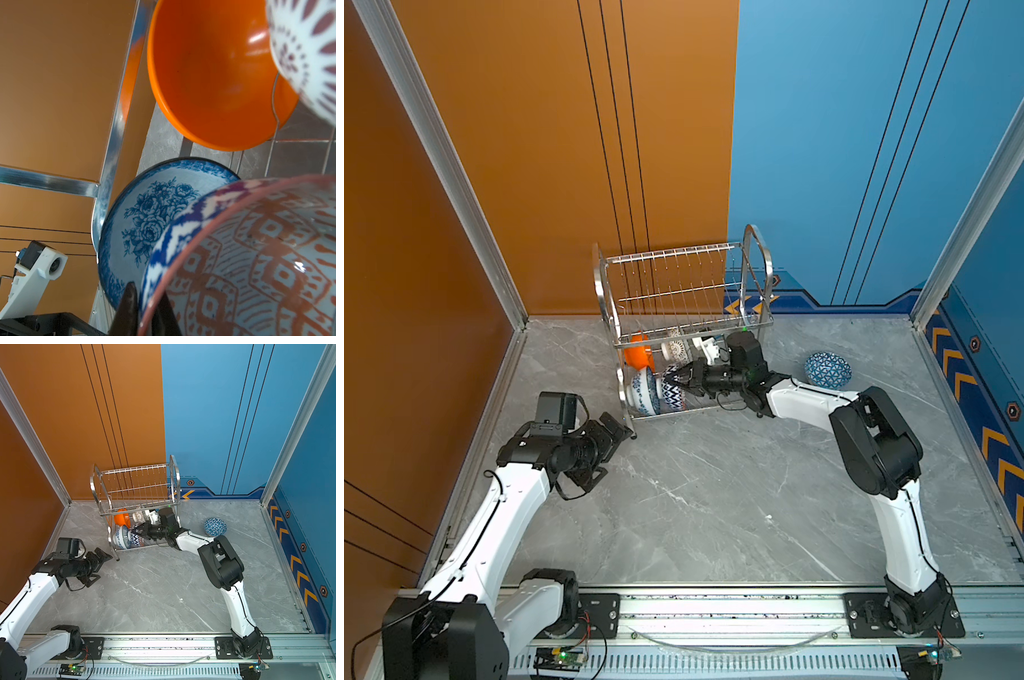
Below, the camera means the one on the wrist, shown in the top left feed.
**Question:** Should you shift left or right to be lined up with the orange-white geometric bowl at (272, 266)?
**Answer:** Right.

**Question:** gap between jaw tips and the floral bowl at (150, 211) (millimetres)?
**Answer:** About 88mm.

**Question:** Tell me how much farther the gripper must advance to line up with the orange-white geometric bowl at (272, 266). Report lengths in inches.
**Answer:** About 0.9in.

